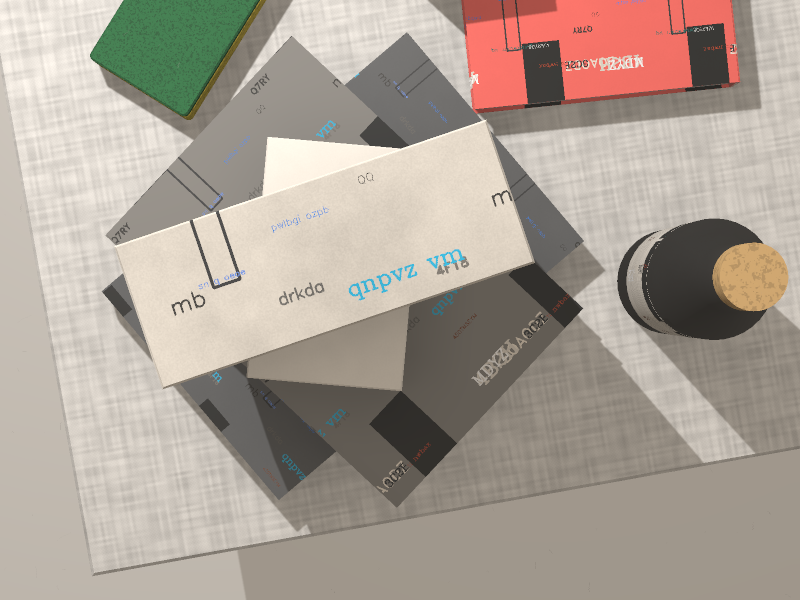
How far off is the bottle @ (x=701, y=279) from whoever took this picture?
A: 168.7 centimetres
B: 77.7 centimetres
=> B
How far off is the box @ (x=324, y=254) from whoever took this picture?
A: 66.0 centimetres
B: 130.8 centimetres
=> A
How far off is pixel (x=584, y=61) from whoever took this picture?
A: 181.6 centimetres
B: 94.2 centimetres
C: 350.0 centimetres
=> B
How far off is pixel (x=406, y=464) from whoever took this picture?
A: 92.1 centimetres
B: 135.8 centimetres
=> A
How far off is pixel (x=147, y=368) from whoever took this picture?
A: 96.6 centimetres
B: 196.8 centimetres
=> A
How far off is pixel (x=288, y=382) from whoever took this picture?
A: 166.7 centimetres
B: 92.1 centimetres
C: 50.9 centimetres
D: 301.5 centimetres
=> B
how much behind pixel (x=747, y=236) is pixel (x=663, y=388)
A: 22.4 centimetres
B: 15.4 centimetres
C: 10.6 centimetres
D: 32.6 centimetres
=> B
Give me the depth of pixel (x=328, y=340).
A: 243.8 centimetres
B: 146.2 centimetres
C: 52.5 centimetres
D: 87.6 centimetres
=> D
